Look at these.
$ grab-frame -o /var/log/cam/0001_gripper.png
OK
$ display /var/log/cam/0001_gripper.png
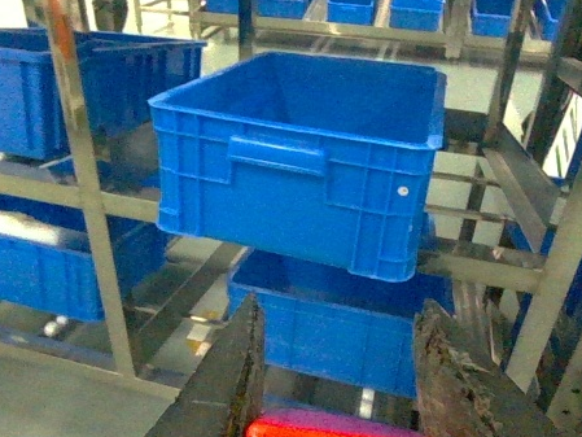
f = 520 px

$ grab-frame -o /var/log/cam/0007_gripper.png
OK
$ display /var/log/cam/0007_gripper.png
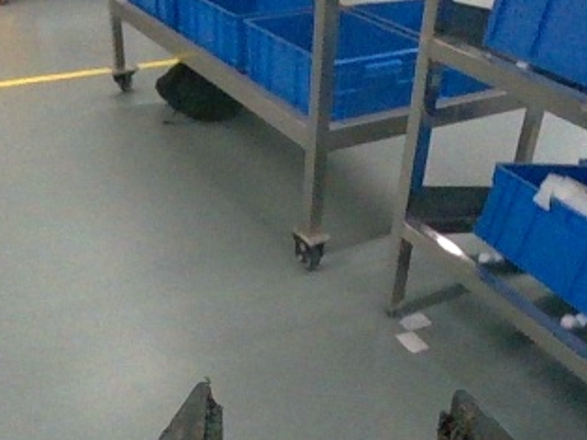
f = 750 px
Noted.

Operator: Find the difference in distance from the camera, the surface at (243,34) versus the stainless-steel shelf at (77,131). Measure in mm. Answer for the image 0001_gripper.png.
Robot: 619 millimetres
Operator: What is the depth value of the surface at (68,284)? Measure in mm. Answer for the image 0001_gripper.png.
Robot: 1100 millimetres
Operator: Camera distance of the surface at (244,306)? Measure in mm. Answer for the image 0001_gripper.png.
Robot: 93 millimetres
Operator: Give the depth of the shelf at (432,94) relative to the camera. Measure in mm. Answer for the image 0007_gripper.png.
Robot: 1560 millimetres
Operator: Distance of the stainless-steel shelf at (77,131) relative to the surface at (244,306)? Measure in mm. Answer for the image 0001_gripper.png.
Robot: 712 millimetres
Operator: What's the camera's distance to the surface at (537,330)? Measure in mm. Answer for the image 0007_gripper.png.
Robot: 1398 millimetres
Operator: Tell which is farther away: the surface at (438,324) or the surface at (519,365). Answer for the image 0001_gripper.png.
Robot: the surface at (519,365)
